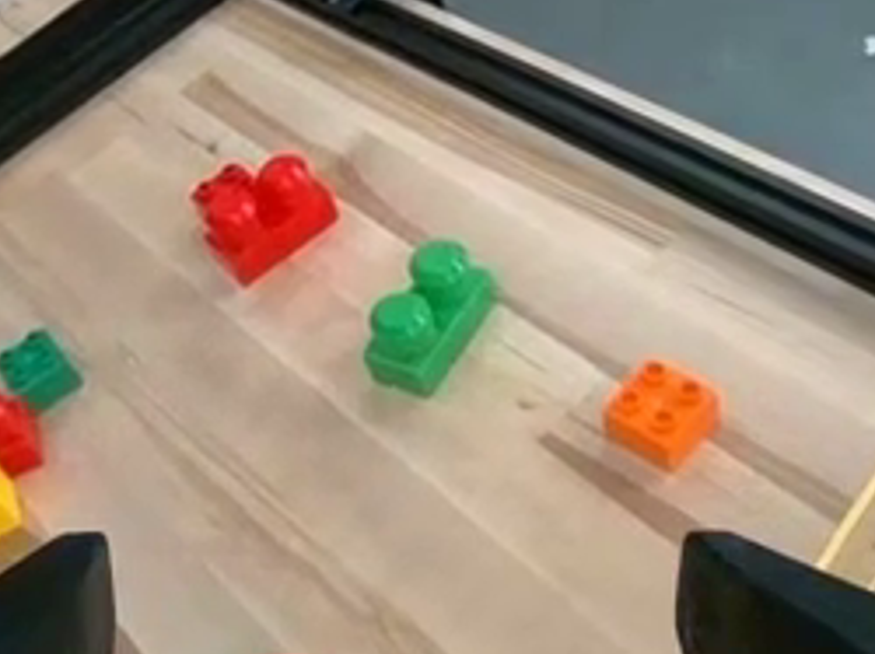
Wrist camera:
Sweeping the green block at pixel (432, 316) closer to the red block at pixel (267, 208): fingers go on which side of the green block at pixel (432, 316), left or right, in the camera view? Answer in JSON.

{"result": "right"}

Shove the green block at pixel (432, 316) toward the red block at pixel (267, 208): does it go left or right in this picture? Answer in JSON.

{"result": "left"}

